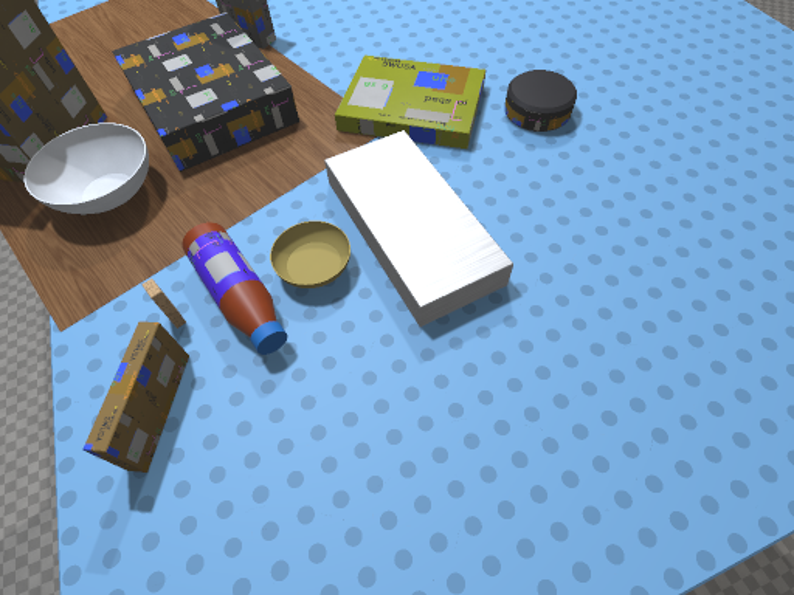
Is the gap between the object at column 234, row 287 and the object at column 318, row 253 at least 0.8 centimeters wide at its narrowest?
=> Yes.
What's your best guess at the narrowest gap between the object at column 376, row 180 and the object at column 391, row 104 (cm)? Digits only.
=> 2.5
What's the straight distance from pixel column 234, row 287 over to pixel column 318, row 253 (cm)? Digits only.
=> 10.2
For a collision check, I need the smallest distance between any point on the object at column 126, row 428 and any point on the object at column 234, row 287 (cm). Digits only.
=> 4.5
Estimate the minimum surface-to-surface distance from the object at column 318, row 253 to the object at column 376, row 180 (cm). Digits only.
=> 2.1
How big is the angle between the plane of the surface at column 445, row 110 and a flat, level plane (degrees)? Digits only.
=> 0
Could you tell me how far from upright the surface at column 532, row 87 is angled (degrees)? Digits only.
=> 90
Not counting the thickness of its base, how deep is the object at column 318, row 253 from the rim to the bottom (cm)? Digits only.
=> 2.0
